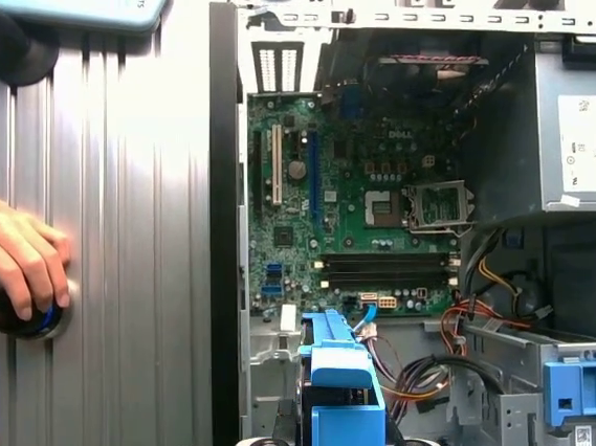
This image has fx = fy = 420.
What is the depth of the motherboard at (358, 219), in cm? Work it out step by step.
True size ≈ 21.9 cm
Edges: (358, 115), (358, 311)
Size in the image = 311 - 115 = 196 px
Depth = focal length × true size / size in the image = 420 × 21.9 / 196 = 46.9 cm
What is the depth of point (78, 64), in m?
0.47
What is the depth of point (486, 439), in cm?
40.9
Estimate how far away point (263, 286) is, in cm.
44.8
